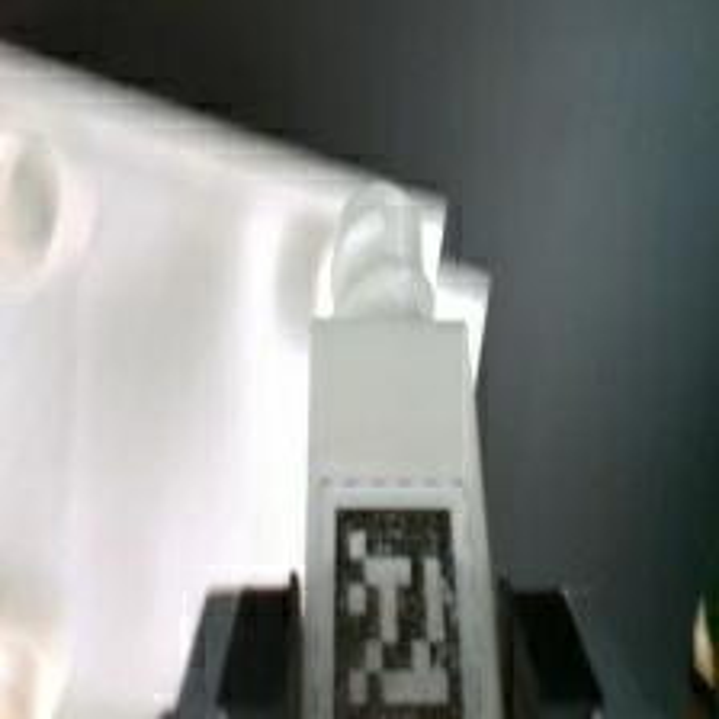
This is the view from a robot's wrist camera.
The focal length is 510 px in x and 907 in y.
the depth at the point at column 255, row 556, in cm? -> 22.1 centimetres
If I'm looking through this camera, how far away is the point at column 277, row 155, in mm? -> 200 millimetres
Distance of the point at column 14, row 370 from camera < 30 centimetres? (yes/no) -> yes
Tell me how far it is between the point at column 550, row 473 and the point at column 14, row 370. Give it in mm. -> 227 millimetres
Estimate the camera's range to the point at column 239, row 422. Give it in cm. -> 21.1 centimetres
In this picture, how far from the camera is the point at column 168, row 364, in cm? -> 20.4 centimetres
